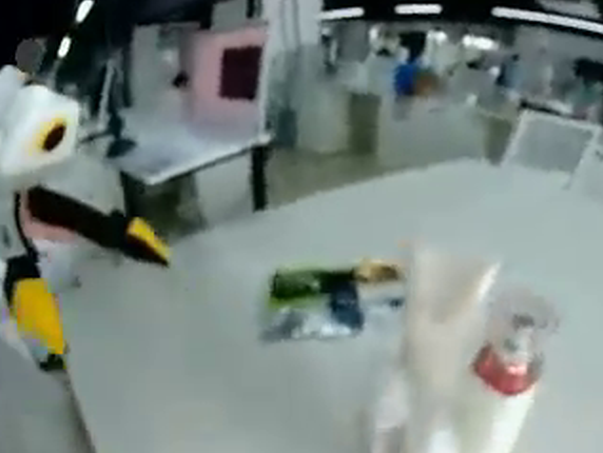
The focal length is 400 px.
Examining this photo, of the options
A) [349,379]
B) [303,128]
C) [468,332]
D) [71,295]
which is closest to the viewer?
[468,332]

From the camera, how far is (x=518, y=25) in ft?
11.678

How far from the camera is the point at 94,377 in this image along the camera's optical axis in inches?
15.96

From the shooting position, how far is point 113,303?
547 millimetres

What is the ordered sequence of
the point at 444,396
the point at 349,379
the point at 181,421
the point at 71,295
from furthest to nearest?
the point at 71,295 > the point at 349,379 > the point at 181,421 > the point at 444,396

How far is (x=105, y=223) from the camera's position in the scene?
300 millimetres

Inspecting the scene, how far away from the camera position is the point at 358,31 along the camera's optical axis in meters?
4.157

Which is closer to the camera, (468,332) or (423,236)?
(468,332)

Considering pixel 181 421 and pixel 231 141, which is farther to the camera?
pixel 231 141

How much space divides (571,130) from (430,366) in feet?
5.856

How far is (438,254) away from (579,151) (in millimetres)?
1870

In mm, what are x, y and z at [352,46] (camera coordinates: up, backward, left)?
(2037, -4196, -456)

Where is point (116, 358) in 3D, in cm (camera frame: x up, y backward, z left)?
(-14.1, -43.3, 22.9)

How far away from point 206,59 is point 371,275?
2.229ft

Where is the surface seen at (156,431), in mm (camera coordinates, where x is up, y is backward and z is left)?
(-180, -331, 147)

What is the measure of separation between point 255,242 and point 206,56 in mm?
521

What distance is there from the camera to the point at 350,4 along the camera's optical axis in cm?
440.4

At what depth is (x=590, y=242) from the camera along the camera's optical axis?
646 mm

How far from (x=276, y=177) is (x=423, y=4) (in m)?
2.764

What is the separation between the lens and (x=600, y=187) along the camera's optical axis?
1878 millimetres

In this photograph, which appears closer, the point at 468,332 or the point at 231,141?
the point at 468,332

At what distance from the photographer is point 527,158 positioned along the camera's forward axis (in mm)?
1677

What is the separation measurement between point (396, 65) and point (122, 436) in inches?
128.37
